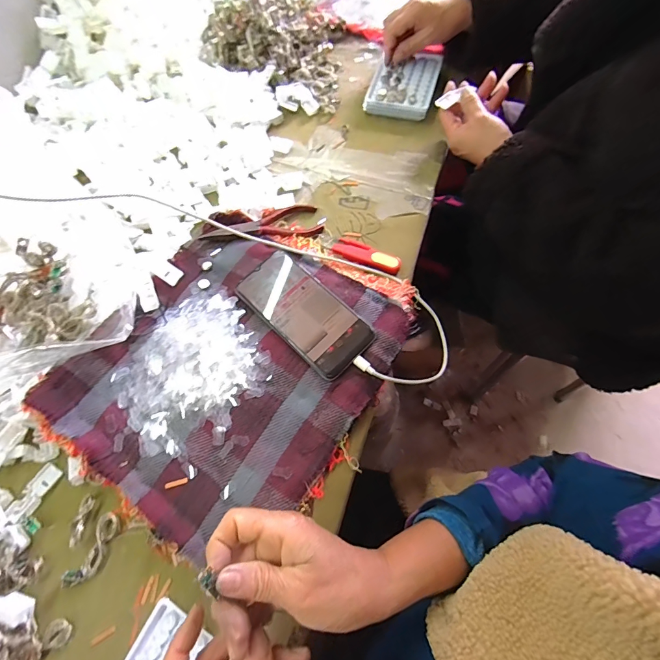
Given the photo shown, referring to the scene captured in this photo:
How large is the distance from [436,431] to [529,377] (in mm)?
331

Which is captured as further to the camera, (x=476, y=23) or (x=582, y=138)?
(x=476, y=23)

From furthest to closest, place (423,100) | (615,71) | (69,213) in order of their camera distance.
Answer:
(423,100), (69,213), (615,71)

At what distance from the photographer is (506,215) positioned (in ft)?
1.540

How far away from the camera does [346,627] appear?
9.35 inches

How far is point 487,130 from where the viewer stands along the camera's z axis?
46.4 centimetres

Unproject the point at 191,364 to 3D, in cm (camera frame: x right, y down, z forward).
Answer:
(-14.6, 3.6, 39.7)

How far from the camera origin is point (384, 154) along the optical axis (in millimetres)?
541

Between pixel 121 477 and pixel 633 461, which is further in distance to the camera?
pixel 633 461

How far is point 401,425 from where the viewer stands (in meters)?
1.096

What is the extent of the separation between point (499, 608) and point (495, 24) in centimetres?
70.3

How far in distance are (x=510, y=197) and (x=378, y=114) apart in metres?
0.252

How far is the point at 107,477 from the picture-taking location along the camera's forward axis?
14.15 inches

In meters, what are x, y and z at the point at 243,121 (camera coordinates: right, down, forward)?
(-0.127, -0.308, 0.555)

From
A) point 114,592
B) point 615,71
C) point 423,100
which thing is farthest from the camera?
point 423,100

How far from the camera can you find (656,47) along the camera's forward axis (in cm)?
34.5

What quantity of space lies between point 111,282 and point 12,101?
1.210 feet

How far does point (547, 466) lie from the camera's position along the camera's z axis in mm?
344

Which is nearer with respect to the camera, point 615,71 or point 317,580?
point 317,580

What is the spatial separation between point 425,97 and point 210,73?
0.335 meters

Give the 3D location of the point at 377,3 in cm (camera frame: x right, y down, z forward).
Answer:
(8.7, -59.4, 68.2)

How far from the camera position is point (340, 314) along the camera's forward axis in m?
0.406

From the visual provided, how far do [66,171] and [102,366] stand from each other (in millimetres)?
311
